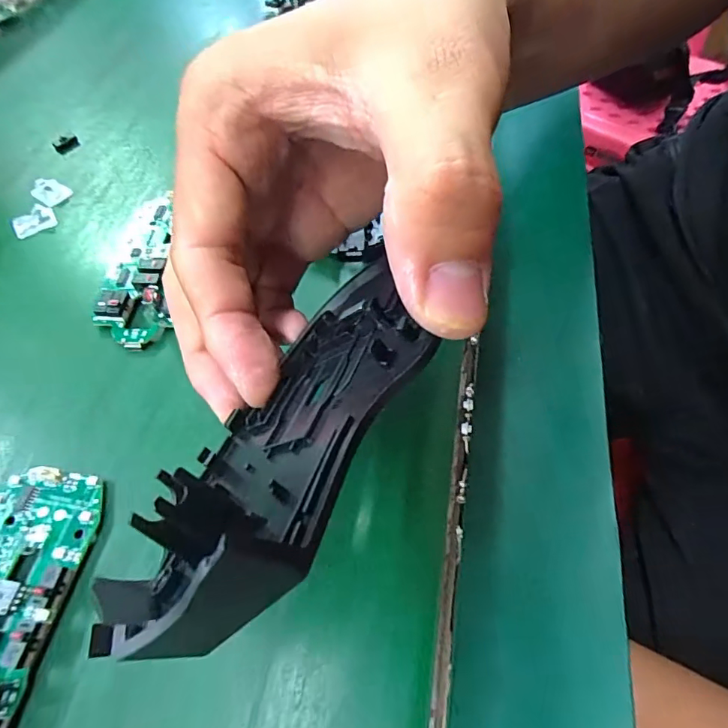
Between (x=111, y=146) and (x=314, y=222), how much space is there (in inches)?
8.46

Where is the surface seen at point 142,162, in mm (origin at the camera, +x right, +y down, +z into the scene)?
(-137, -125, 296)

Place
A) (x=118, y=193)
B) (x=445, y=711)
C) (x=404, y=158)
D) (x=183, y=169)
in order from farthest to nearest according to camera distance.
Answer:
(x=118, y=193) → (x=445, y=711) → (x=183, y=169) → (x=404, y=158)

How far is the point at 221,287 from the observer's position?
0.422ft

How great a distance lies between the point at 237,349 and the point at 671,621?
358 mm

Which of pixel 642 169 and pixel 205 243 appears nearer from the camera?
pixel 205 243

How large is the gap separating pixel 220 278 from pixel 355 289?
0.161ft

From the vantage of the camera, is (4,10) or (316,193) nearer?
(316,193)

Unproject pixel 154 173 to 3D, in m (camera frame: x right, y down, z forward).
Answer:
(-0.126, -0.115, 0.288)

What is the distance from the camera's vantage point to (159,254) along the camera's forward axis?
24.2cm

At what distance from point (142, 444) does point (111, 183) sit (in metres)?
0.18

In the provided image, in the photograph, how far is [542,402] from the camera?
19.2cm

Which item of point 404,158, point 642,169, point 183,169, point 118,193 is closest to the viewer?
point 404,158

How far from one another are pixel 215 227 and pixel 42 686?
0.15 meters

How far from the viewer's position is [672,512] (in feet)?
1.15

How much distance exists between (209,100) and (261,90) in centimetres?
1.4

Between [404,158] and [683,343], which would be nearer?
[404,158]

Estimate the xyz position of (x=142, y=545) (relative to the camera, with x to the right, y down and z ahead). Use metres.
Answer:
(-0.080, 0.065, 0.172)

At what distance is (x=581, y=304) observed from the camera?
0.672ft

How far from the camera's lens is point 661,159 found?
0.39 meters

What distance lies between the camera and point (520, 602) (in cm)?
15.5

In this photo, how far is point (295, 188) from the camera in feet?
0.53

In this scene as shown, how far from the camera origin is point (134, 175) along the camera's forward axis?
0.947 ft
